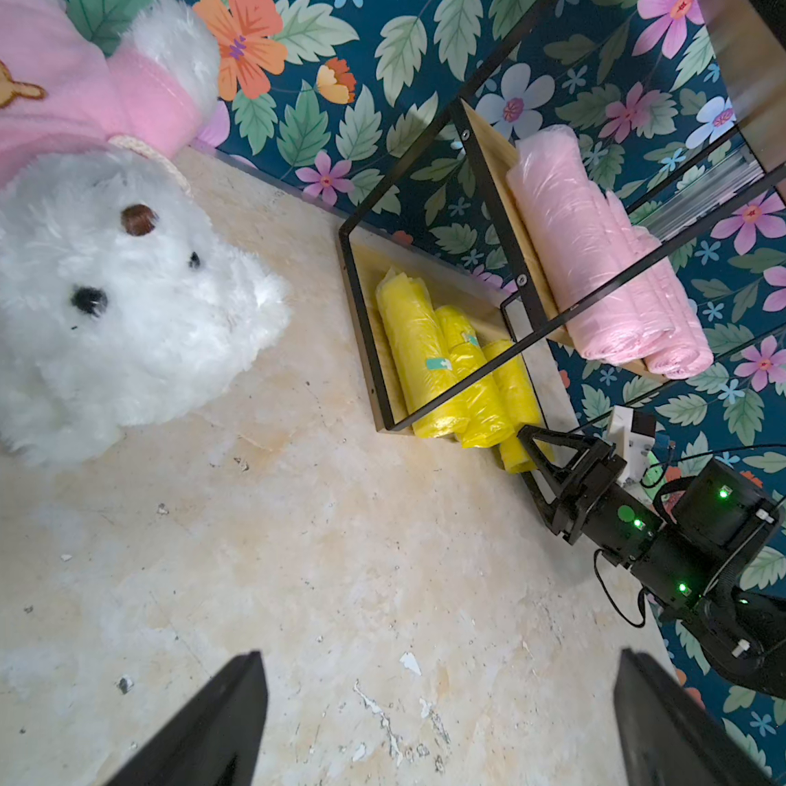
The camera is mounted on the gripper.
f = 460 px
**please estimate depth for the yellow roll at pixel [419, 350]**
411 millimeters

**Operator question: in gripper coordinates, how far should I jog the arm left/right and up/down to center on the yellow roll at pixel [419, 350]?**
left 27 millimeters, down 49 millimeters

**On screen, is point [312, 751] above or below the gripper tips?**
below

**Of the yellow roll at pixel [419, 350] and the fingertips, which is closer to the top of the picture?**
the yellow roll at pixel [419, 350]

